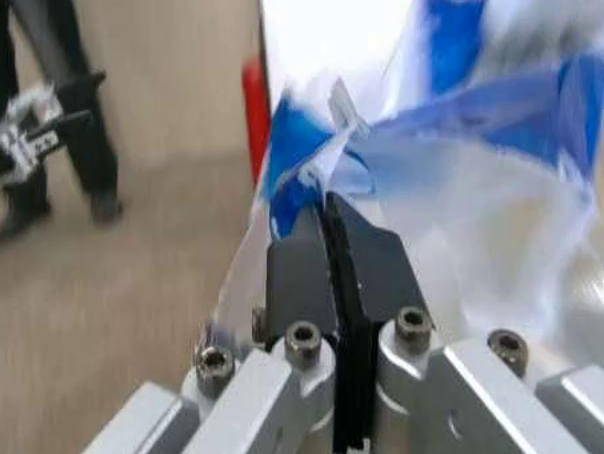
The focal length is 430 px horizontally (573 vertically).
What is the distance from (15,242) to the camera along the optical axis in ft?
4.832

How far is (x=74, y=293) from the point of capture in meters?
1.179

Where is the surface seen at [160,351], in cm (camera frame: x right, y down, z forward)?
(-31.7, 20.8, 94.8)

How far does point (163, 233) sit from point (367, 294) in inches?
56.03

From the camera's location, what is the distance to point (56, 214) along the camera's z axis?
1653 mm

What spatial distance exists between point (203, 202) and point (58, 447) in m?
0.919

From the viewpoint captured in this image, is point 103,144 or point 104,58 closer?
point 103,144

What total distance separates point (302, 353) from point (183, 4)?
78.61 inches

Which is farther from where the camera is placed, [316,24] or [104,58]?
[104,58]

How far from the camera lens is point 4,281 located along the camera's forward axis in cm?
125.7

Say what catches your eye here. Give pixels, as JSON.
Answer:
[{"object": "blue-patched film", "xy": [470, 126]}]

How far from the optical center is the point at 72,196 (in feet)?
5.846

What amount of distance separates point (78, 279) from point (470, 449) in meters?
1.350

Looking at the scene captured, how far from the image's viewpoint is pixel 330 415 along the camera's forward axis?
87mm

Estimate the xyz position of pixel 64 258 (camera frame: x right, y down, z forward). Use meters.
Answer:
(-0.765, 0.076, 1.343)

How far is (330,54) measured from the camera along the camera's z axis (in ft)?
2.184

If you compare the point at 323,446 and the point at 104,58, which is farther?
the point at 104,58

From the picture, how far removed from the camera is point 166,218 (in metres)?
1.529
